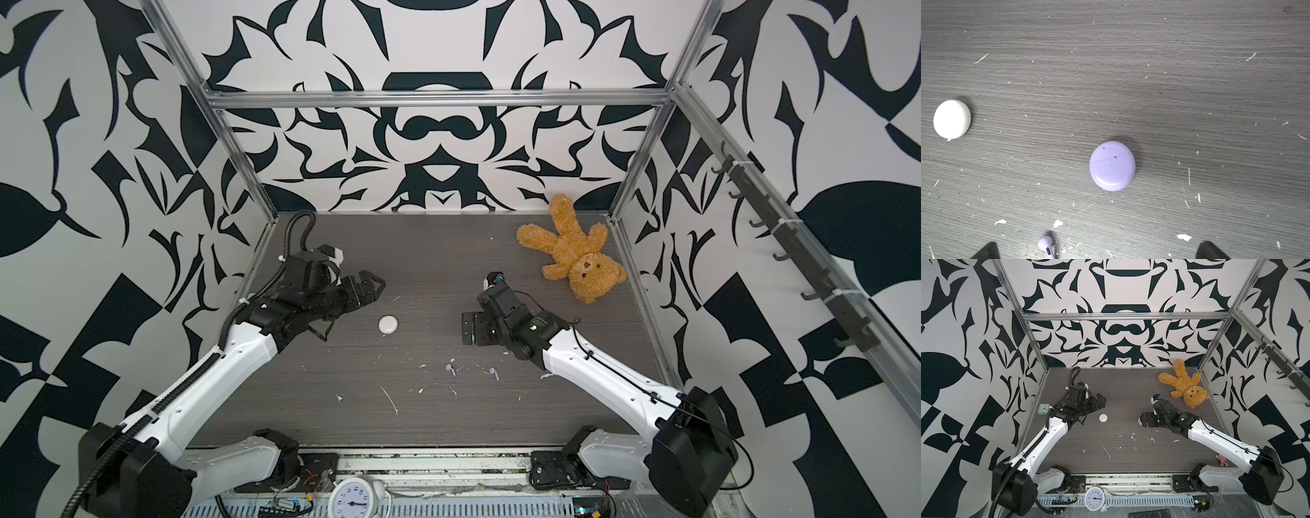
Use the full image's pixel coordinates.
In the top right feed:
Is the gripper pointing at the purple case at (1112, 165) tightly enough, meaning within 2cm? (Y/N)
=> N
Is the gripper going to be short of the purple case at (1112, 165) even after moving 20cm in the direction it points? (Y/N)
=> N
